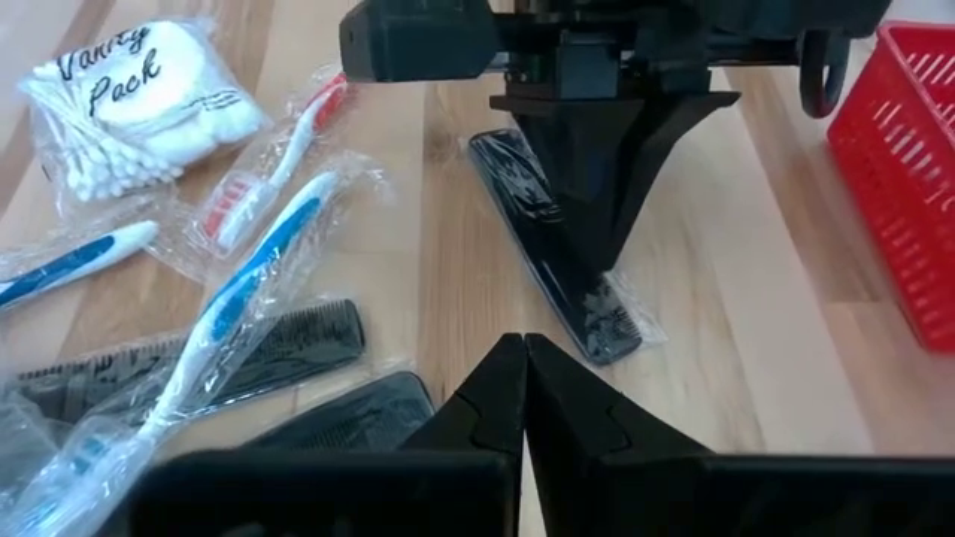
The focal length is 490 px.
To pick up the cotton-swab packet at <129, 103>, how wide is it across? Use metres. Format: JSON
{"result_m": 0.095}

